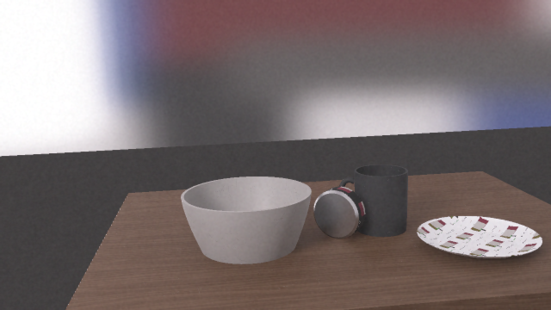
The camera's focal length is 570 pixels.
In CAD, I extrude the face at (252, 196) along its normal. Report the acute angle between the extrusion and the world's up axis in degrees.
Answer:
74
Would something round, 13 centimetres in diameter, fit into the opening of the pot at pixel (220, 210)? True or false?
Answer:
true
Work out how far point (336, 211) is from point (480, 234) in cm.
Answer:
25
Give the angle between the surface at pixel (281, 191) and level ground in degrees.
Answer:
76
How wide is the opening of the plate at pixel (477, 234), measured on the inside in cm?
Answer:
19
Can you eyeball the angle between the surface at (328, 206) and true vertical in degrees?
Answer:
0
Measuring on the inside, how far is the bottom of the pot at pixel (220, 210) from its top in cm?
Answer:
9
